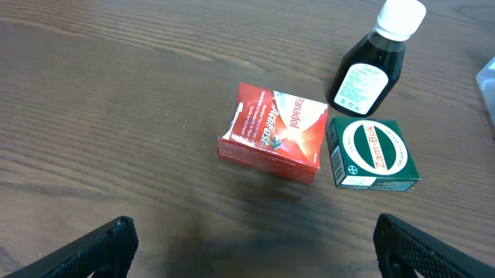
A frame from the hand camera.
Input: Does the TCP fall short of the red Panadol box at (x=272, y=139) after 6 centimeters along its heading? Yes or no?
Output: yes
Input: In the wrist camera, up or down from the end effector centerline, how far is the white cap at (x=403, y=12)? (Unit: cm)
Output: up by 8 centimeters
Input: How far is the white cap at (x=403, y=12) laterally from where the fingertips are? (Unit: cm)
Output: right by 12 centimeters
Input: what sideways move puts the gripper in line with the green Zam-Buk box at (x=373, y=166)? (Unit: cm)
Output: right by 10 centimeters
Input: How far should the end effector advance along its axis to be level with the white cap at (x=403, y=12)? (Unit: cm)
Output: ~14 centimeters
Input: Would the hand remain short of the green Zam-Buk box at (x=373, y=166) following a 20 centimeters forward move along its axis? Yes or no?
Output: no
Input: Tell me if the tool tip is pointed at the red Panadol box at (x=272, y=139) with no more than 5 centimeters of miss. Yes or no?
Output: yes
